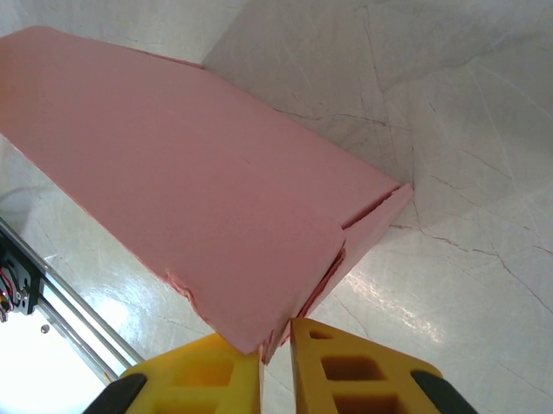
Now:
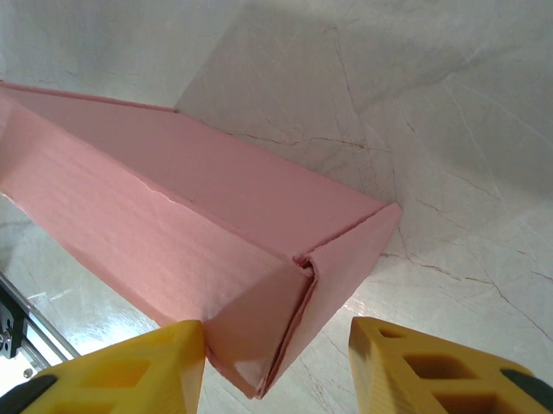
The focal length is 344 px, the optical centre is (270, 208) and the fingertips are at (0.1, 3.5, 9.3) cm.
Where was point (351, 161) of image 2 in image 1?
[373, 138]
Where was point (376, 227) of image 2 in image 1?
[390, 208]
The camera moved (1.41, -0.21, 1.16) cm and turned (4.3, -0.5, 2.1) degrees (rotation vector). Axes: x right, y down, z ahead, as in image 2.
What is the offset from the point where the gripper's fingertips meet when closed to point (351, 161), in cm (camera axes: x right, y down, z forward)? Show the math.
Match in image 1: (373, 138)
Lens distortion: small
Without the rotation = (373, 138) rotated by (-4.3, 0.5, -2.1) degrees = (373, 161)
Disparity in x = 373 - 351 = 22 px
Pixels from centre = 373 - 270 = 103 px
Depth = (focal length * move right - pixels from centre * move ahead) / disparity = (344 * 1.41 - 103 * 1.16) / 22 = (485.04 - 119.48) / 22 = 365.56 / 22 = 16.6 cm
Right of the camera = (x - centre x) * depth / focal length = (351 - 270) * 16.6 / 344 = 3.9 cm
Down from the camera = (y - centre y) * depth / focal length = (161 - 208) * 16.6 / 344 = -2.3 cm
Offset = (right, down, depth) - fingertips = (3.9, -2.3, 16.6) - (0.1, 3.5, 9.3) = (3.8, -5.8, 7.3) cm
Between the fingers? no
